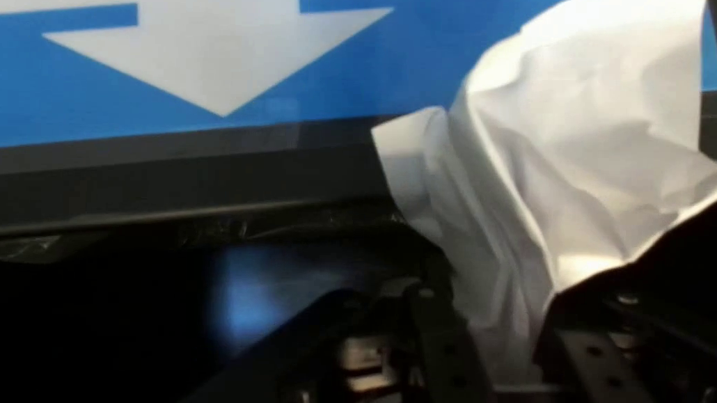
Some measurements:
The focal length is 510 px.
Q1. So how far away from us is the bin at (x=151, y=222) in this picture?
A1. about 14.1 cm

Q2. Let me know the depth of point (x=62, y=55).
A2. about 14.4 cm

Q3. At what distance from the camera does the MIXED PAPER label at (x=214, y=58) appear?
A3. about 14.4 cm

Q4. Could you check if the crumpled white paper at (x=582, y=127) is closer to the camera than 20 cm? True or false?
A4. true

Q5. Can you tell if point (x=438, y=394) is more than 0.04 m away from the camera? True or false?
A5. true

